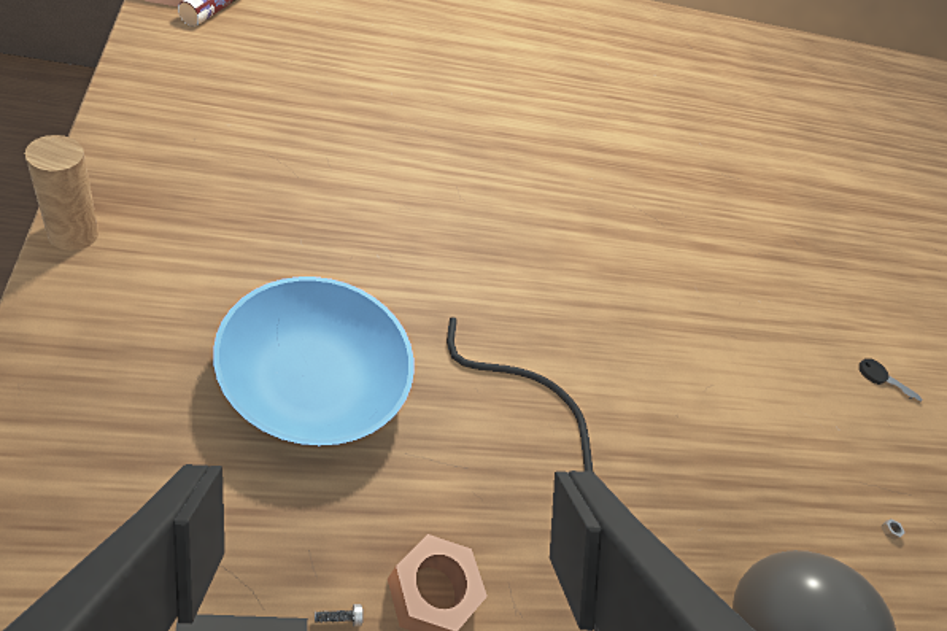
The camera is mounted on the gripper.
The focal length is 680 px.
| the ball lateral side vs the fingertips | right |
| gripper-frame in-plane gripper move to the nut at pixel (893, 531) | right: 11.7 inches, down: 5.4 inches |
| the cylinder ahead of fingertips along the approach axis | 9.9 inches |
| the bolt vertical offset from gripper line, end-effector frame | down: 5.1 inches |
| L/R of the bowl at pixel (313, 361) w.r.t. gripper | left |
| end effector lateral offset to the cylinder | left: 7.1 inches |
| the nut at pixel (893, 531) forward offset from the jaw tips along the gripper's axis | 9.7 inches |
